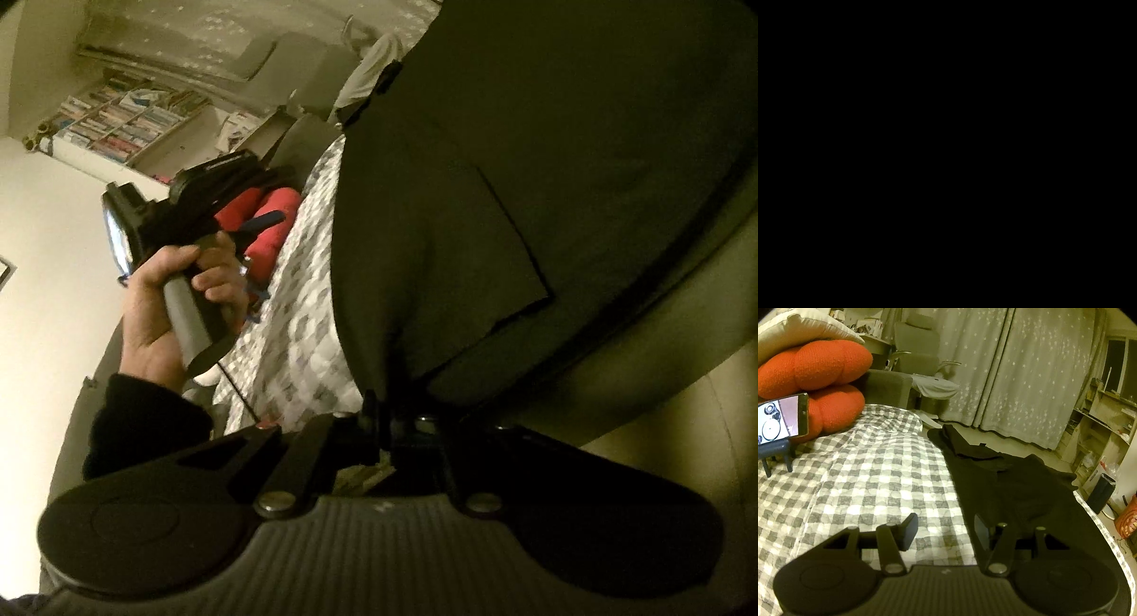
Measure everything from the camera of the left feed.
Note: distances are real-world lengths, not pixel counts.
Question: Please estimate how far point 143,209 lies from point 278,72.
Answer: 180.8 centimeters

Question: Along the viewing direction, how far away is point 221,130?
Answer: 182.9 centimeters

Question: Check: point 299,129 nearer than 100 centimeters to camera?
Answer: Yes

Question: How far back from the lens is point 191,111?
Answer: 170.9 centimeters

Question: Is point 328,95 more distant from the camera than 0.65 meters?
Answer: Yes

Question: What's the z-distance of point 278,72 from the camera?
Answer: 149.6 centimeters

